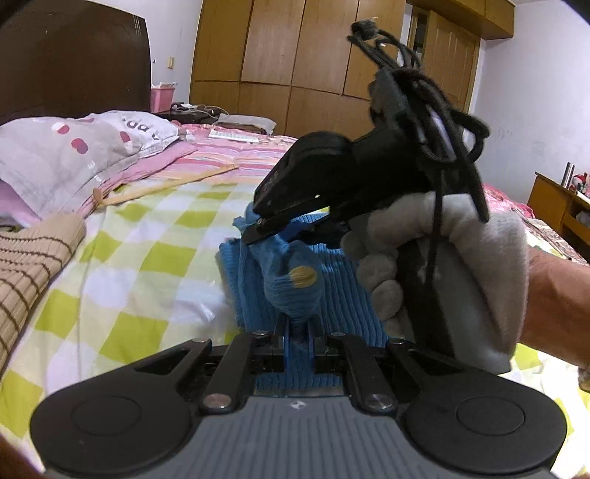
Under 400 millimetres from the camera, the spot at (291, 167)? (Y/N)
Y
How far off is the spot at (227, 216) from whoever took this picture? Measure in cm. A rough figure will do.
approx. 40 centimetres
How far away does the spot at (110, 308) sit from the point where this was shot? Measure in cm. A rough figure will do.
approx. 22 centimetres
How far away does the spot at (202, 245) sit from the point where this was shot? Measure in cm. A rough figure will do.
approx. 33 centimetres
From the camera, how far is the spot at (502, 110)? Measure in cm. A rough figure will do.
approx. 191 centimetres
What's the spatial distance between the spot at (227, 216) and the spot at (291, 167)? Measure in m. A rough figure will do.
approx. 0.27 metres
